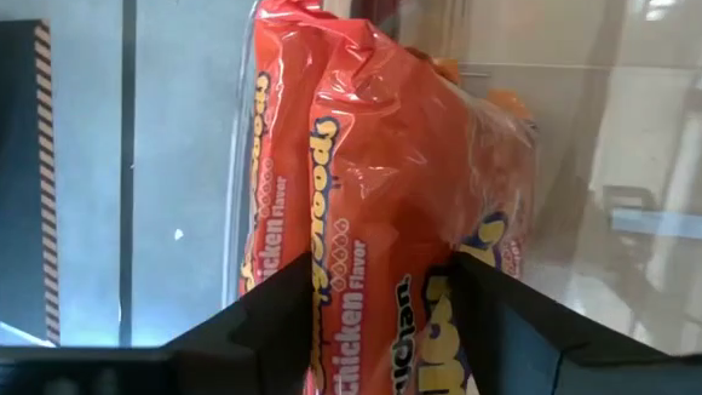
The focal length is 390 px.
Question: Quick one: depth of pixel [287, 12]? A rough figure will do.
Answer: 9 centimetres.

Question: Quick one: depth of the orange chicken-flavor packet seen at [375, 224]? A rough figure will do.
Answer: 8 centimetres.

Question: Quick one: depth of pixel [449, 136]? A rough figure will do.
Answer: 9 centimetres.

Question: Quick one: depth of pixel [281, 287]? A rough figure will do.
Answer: 8 centimetres.

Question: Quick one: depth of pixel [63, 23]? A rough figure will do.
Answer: 159 centimetres.

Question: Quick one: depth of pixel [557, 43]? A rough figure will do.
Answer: 16 centimetres.

